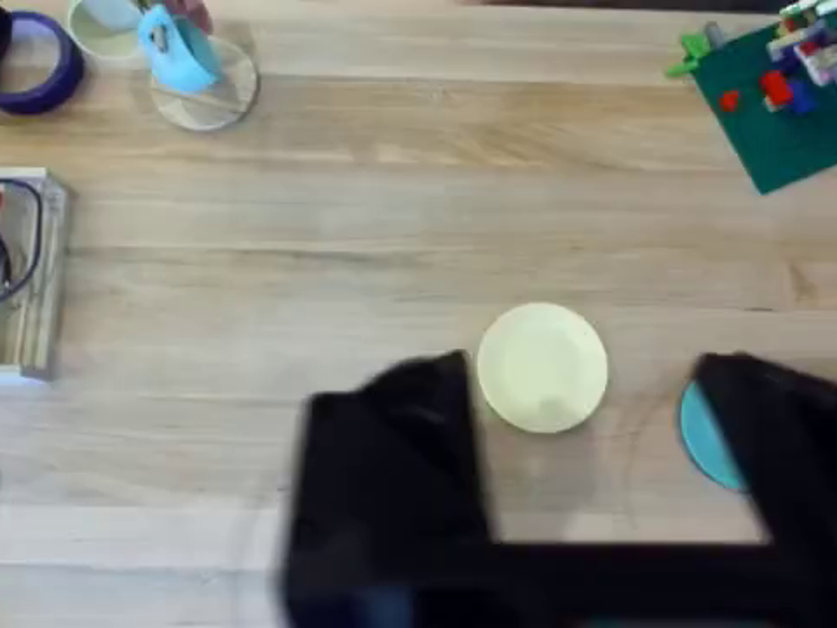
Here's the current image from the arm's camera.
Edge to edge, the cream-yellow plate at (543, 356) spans 11.3 centimeters.
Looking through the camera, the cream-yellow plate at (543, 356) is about 56.5 centimeters away.
